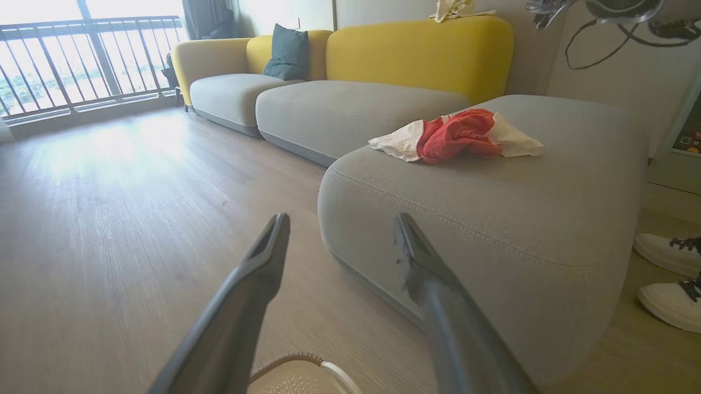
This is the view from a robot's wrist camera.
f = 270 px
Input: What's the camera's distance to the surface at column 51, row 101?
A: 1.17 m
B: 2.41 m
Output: B
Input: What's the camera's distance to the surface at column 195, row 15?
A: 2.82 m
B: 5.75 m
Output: A
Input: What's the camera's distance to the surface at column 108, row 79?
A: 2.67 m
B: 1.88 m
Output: A
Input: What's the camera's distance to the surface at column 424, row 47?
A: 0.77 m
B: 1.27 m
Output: B
